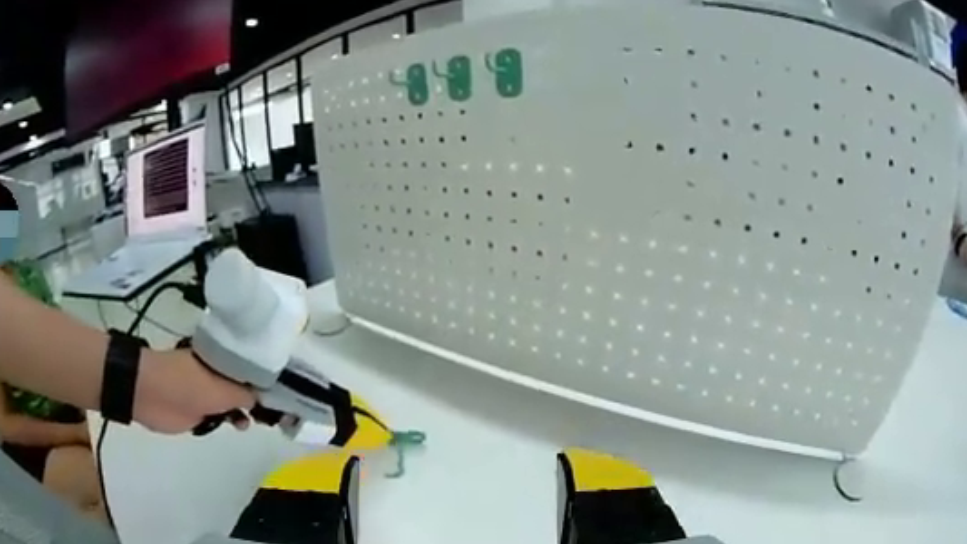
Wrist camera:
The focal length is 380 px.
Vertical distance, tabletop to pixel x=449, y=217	17.5 centimeters.
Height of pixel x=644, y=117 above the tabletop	27.8 centimeters.
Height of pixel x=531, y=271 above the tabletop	13.3 centimeters.
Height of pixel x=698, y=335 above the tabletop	10.6 centimeters.
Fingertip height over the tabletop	16.8 centimeters.
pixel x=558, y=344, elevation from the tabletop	6.2 centimeters.
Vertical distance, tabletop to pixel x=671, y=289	14.2 centimeters.
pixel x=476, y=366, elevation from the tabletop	0.0 centimeters.
